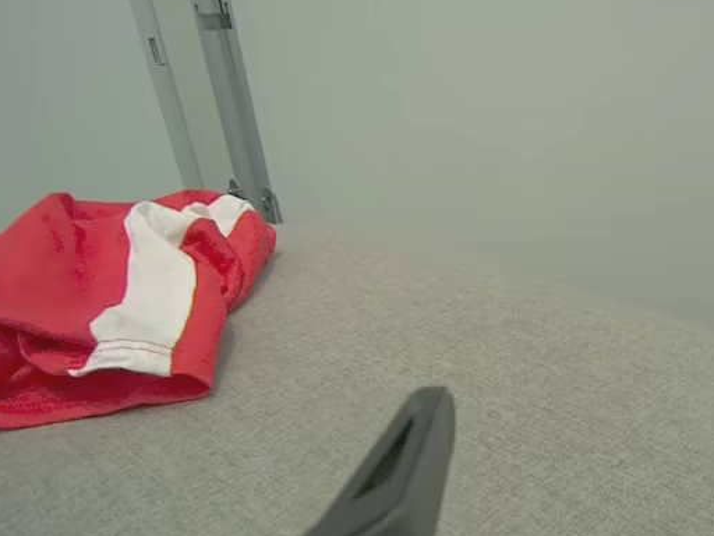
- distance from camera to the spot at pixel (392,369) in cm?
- roughly 32.5cm
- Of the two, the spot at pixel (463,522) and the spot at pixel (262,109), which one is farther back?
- the spot at pixel (262,109)
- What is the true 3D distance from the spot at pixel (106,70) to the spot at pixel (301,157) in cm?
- roughly 27.1cm
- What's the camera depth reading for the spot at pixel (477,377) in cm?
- roughly 30.5cm
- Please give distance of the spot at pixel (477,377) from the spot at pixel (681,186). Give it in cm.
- roughly 44.3cm
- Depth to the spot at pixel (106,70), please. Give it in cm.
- roughly 110.2cm
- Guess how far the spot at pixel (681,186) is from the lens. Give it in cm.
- roughly 63.7cm
